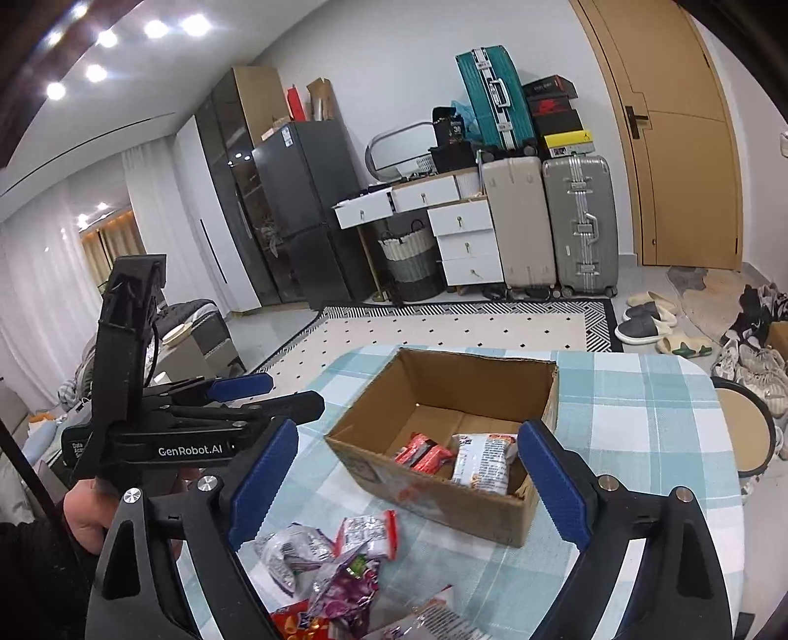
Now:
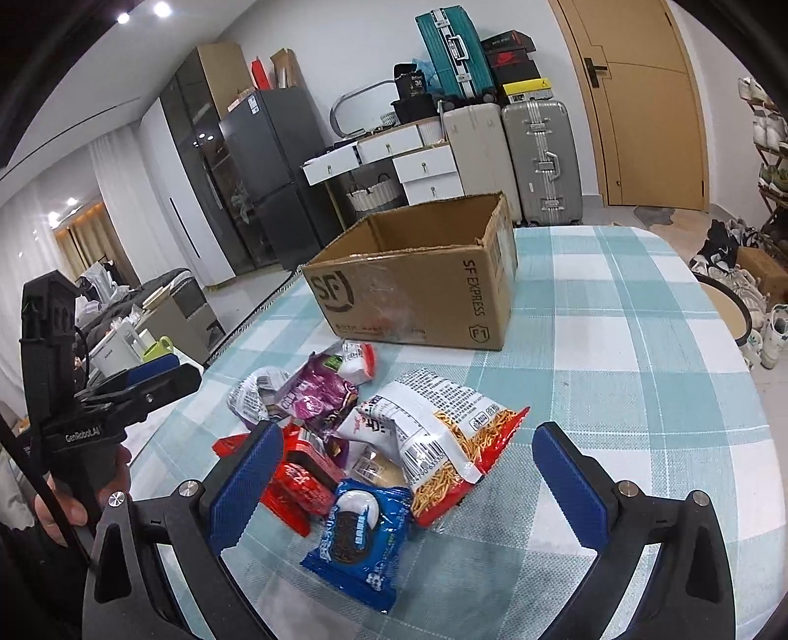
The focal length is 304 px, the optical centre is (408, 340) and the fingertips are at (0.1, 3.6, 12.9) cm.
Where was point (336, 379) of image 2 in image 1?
[361, 583]
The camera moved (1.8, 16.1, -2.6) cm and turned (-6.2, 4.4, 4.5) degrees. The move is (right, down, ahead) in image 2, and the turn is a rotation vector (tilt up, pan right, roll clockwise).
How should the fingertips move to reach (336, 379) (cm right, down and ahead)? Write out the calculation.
Same point in image 1: (361, 583)
Lens distortion: too large to triangulate
Depth ≈ 24.3 cm
Right of the camera ≈ -5.9 cm
Down from the camera ≈ 3.2 cm
From the fingertips = (right, down, depth) - fingertips = (-5.9, 3.2, 24.3) - (0.1, 3.6, 12.9) = (-6.0, -0.4, 11.4) cm
Between the fingers? no
